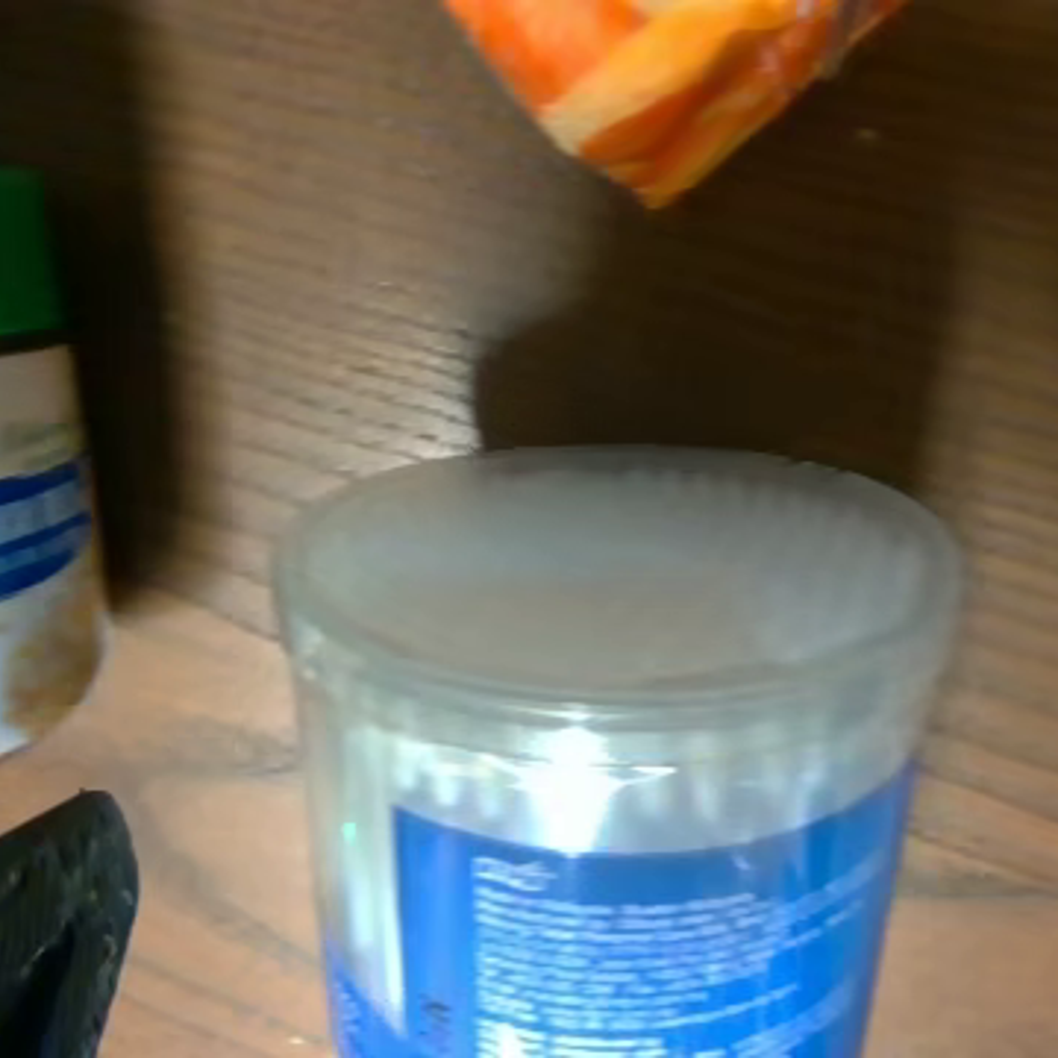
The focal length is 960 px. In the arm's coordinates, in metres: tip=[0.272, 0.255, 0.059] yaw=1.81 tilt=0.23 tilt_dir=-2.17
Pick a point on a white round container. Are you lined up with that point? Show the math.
White round container: at (624, 897)
Where the gripper would land: (597, 875)
Offset right in the picture ≈ 0.004 m
Offset up in the picture ≈ -0.002 m
Picture right, in the arm's axes = (cos(yaw), sin(yaw)) = (cos(1.81), sin(1.81)) = (-0.237, 0.972)
Picture up, in the arm's axes = (-sin(yaw), cos(yaw)) = (-0.972, -0.237)
Move = offset right × picture right + offset up × picture up = 0.004 × (-0.237, 0.972) + (-0.002) × (-0.972, -0.237) = (0.001, 0.004) m
Goal = tip + move = (0.272, 0.255) + (0.001, 0.004) = (0.273, 0.259) m
Length of the move = √(0.001² + 0.004²) = 0.004 m
Lined up (within 0.02 m)? 0.004 < 0.02, so yes
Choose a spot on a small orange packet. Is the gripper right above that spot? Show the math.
Small orange packet: at (650, 77)
Where the gripper would land: (597, 875)
Offset right in the picture ≈ 0.002 m
Offset up in the picture ≈ 0.076 m
Picture right, in the arm's axes = (cos(yaw), sin(yaw)) = (cos(1.81), sin(1.81)) = (-0.237, 0.972)
Picture up, in the arm's axes = (-sin(yaw), cos(yaw)) = (-0.972, -0.237)
Move = offset right × picture right + offset up × picture up = 0.002 × (-0.237, 0.972) + 0.076 × (-0.972, -0.237) = (-0.074, -0.016) m
Goal = tip + move = (0.272, 0.255) + (-0.074, -0.016) = (0.198, 0.239) m
Length of the move = √((-0.074)² + (-0.016)²) = 0.076 m
Lined up (within 0.02 m)? 0.076 ≥ 0.02, so no
